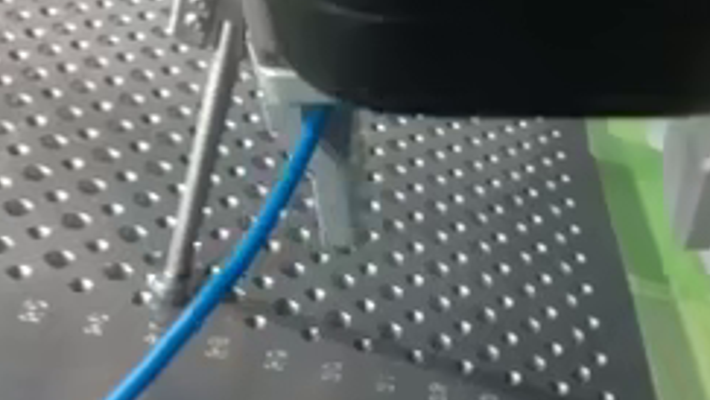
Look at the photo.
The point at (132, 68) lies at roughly 42 centimetres from the camera.
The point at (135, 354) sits 30 centimetres from the camera.
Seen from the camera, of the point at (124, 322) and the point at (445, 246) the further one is the point at (445, 246).
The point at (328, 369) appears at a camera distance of 32 centimetres.
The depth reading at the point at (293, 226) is 37 centimetres.
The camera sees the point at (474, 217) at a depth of 41 centimetres.
